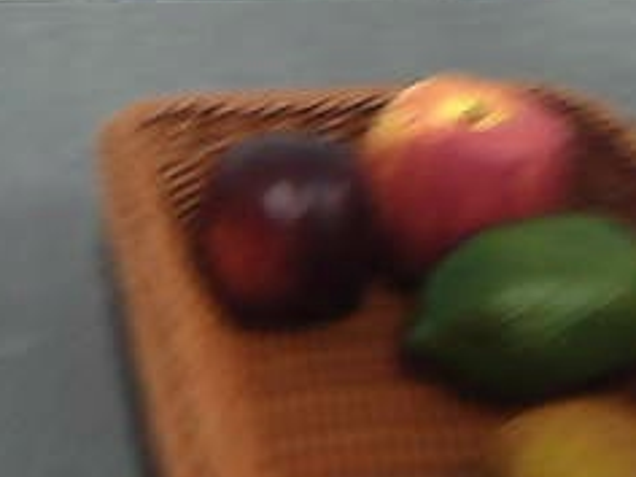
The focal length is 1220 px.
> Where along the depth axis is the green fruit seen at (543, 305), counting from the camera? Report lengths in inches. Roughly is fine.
14in.
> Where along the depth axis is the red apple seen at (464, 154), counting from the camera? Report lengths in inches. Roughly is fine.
16in.
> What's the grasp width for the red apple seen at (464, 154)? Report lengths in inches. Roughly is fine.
3in.
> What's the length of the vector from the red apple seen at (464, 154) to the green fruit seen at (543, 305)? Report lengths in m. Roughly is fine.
0.06m.
